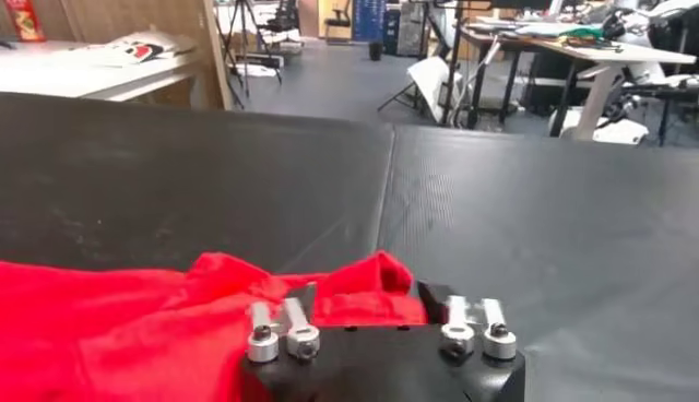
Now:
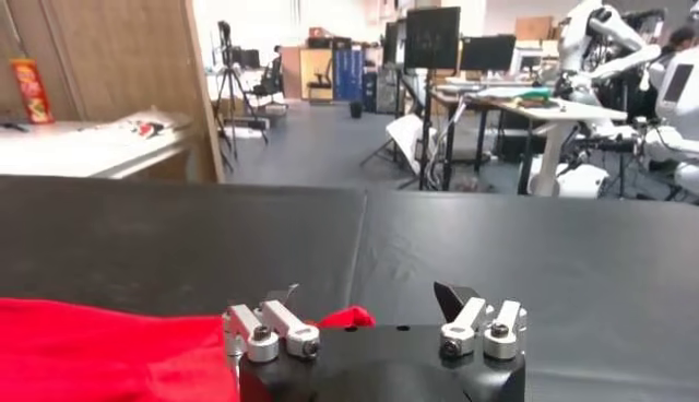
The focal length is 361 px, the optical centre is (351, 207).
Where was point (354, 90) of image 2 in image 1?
[374, 29]
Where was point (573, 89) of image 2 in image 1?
[626, 30]
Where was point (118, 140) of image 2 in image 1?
[111, 61]
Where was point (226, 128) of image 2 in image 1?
[238, 65]
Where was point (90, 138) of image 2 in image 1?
[80, 57]
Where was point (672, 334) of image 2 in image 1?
out of view
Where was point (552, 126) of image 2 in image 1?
[603, 69]
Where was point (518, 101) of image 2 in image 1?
[564, 39]
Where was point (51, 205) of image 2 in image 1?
[21, 126]
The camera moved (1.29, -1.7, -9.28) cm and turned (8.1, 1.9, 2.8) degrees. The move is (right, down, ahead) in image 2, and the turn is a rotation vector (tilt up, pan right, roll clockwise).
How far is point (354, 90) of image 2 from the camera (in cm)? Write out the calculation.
Same point in image 1: (374, 29)
Lens distortion: small
With the camera's turn undone = (374, 29) rotated by (-8.1, -1.9, -2.8) degrees = (354, 88)
Parallax in y = 88 − 90 = -2 px, too small to triangulate
Depth ≈ 711.2 cm
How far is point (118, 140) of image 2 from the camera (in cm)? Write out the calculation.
Same point in image 1: (111, 61)
Lens distortion: small
With the camera's turn undone = (111, 61) rotated by (-8.1, -1.9, -2.8) degrees = (99, 127)
Parallax in x = 99 − 118 = -19 px
Pixels from centre = 99 − 351 = -252 px
Depth = (focal length × move right − pixels from centre × move ahead) / parallax = (361 × 1.29 − (-252) × (-9.28)) / (-19) = (465.69 − 2338.56) / (-19) = -1872.87 / (-19) = 98.6 cm
